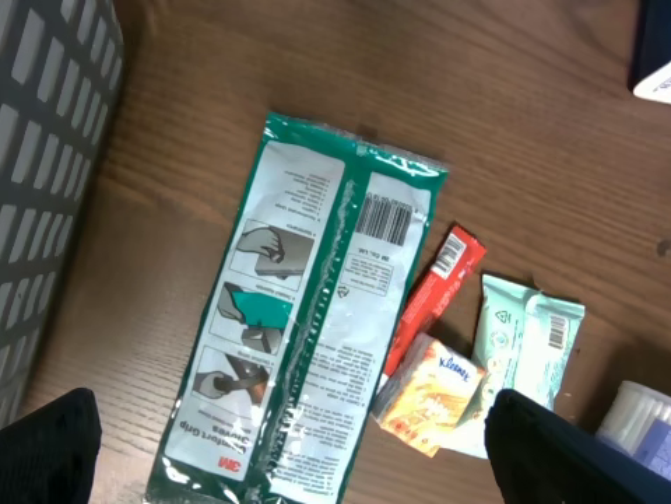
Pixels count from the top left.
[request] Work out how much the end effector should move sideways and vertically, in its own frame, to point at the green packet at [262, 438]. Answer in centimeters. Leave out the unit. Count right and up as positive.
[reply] [-2.1, -18.6]
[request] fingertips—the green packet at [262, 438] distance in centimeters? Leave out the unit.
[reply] 24.4
